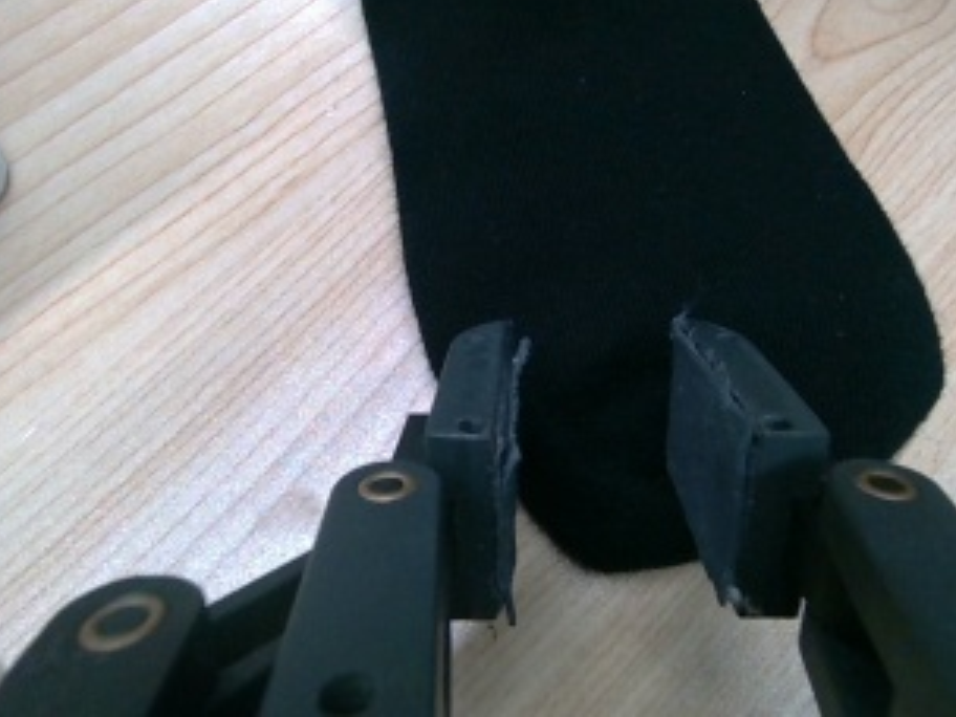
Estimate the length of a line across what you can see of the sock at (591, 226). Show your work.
True size: about 8.9 cm
Opposite edges: (418, 317), (817, 108)
Size in pixels = sqrt((817 - 418)^2 + (317 - 108)^2) = 450 px
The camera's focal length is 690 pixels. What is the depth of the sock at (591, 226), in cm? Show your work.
Distance = focal length * true size / size in pixels = 690 * 8.9 / 450 = 13.6 cm
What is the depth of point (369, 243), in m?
0.128
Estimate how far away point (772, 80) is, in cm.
13.7
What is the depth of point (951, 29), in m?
0.144
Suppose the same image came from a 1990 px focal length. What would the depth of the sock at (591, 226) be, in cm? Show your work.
Distance = focal length * true size / size in pixels = 1990 * 8.9 / 450 = 39.4 cm
